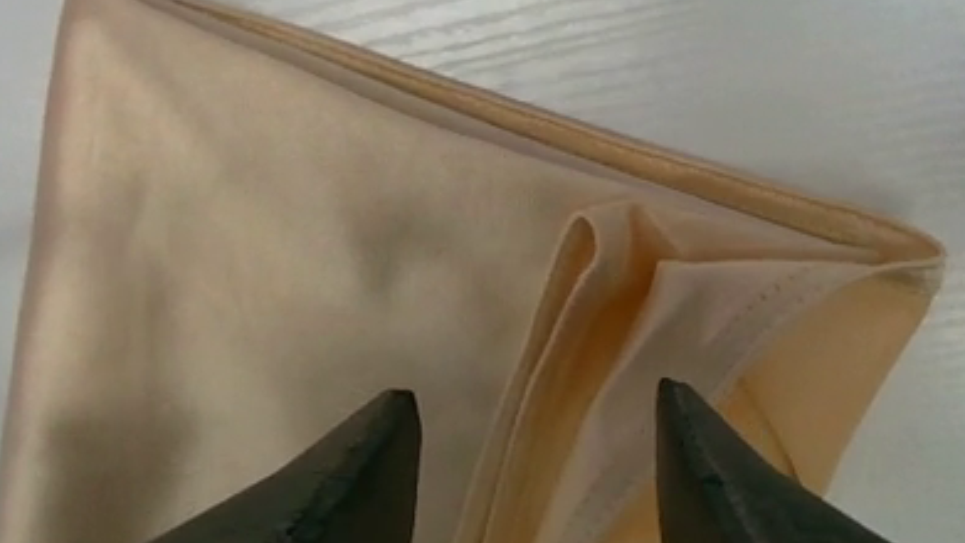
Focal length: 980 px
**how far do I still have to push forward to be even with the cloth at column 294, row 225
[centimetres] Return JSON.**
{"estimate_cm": 6.9}

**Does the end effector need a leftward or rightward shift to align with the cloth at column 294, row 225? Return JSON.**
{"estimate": "left"}

